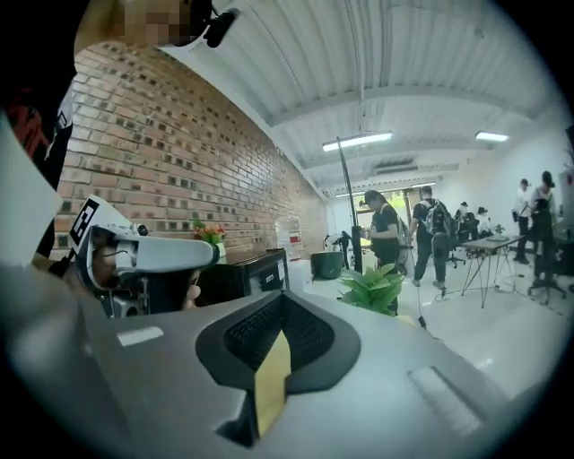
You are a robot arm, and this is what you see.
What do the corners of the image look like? The corners are dark because of the round fisheye view.
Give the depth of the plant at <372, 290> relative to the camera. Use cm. 24 centimeters
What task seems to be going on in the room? People working with recording or robot equipment
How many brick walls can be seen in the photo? One
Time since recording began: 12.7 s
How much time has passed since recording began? 12.7 s
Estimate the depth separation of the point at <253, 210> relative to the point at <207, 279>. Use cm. 69 centimeters
